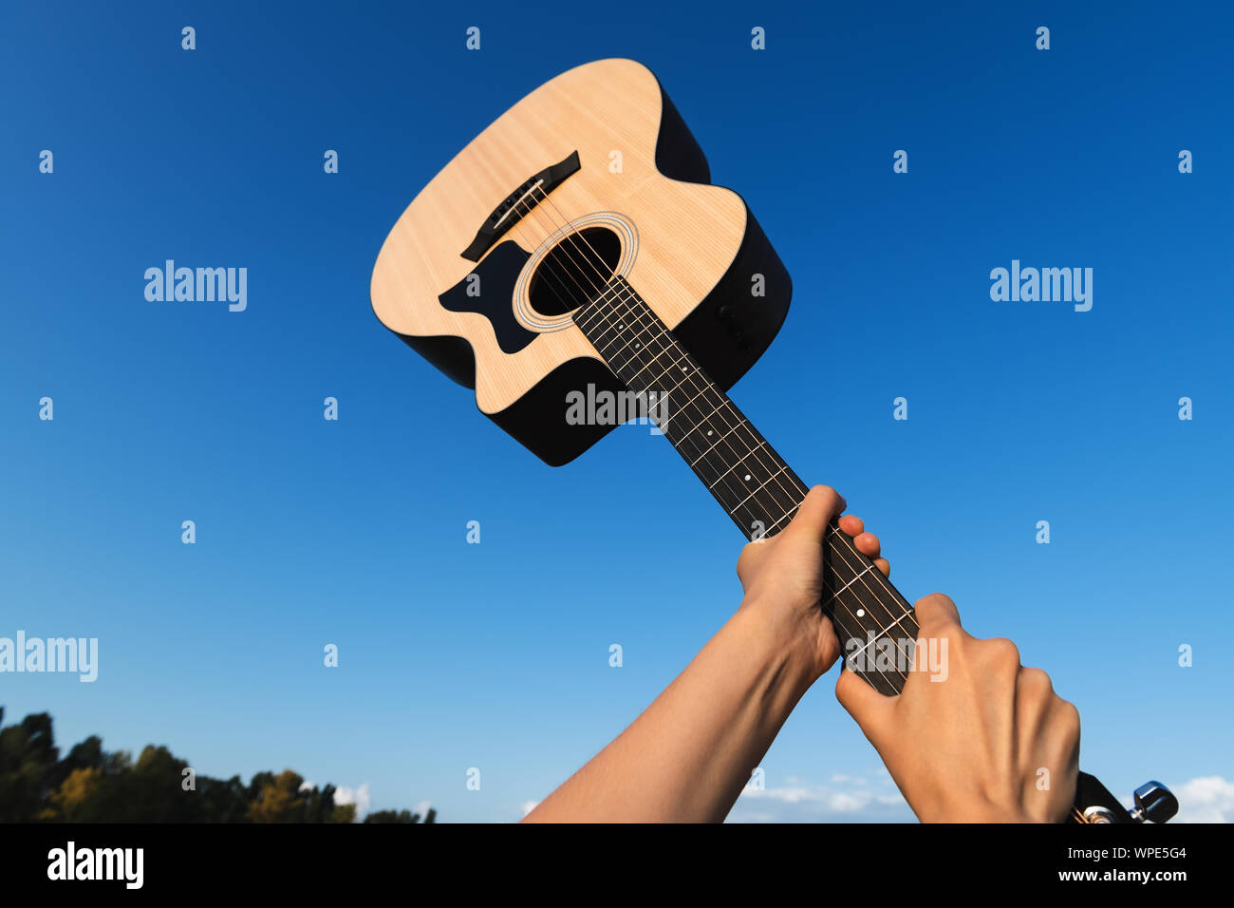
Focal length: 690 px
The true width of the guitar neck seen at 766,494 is 2 in.
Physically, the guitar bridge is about 7 in in length.
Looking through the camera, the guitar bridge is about 29 in away.
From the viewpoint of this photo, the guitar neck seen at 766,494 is 17 in away.
